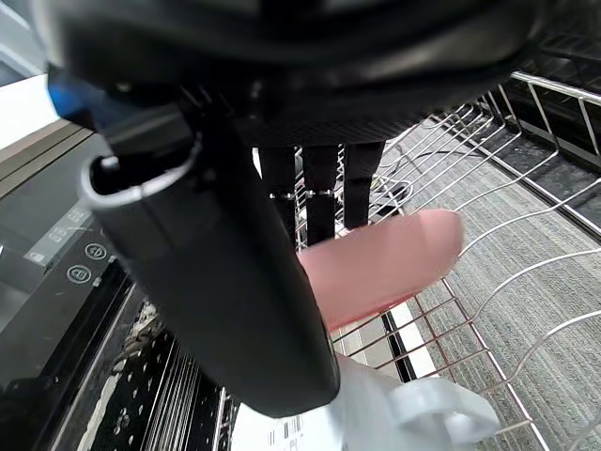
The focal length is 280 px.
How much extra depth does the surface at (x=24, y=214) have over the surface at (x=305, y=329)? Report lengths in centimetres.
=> 14.7 cm
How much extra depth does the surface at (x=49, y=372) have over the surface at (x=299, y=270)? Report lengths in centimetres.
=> 10.6 cm
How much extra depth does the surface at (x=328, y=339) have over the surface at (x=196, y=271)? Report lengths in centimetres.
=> 2.9 cm
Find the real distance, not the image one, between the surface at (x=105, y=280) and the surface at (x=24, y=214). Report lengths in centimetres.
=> 7.5 cm
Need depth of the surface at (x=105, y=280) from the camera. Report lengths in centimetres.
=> 23.3 cm
